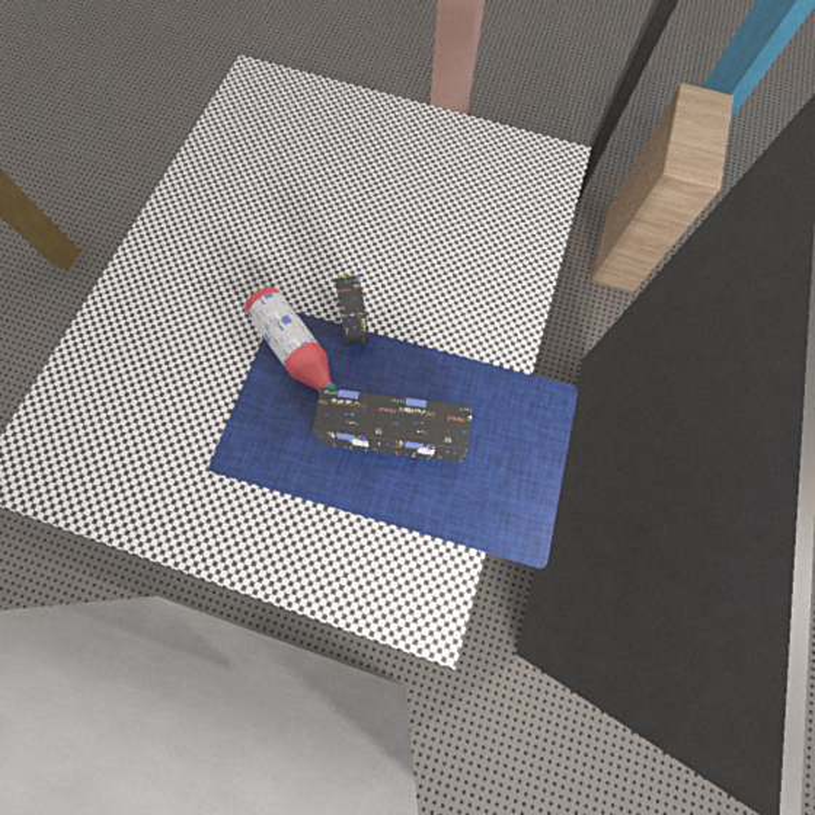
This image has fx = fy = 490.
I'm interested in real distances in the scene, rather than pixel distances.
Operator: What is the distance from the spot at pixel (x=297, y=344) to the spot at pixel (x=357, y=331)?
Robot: 0.103 m.
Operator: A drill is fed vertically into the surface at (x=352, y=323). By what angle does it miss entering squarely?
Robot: 90 degrees.
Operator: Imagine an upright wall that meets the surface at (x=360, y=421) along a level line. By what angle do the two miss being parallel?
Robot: 90 degrees.
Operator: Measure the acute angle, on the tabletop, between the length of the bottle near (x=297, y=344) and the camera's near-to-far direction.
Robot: 41 degrees.
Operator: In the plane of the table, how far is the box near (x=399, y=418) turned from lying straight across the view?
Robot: 7 degrees.
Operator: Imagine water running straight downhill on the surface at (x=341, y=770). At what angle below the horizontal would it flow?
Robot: 90 degrees.
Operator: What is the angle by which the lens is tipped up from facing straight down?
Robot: 19 degrees.
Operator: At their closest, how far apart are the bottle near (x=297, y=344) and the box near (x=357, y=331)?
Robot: 0.044 m.
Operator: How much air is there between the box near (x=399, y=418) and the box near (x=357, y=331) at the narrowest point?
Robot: 0.116 m.
